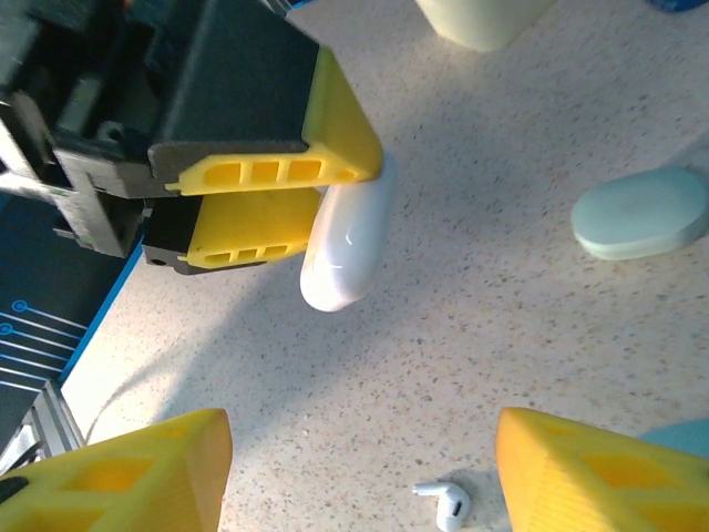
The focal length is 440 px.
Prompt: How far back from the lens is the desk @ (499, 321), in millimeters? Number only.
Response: 260

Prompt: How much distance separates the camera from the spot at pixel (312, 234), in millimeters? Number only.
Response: 150

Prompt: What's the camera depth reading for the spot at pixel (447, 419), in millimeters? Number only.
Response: 253

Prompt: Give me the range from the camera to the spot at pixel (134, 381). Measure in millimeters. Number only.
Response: 496

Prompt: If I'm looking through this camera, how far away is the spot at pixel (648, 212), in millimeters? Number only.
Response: 210

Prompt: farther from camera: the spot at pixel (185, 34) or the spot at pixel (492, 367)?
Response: spot at pixel (492, 367)

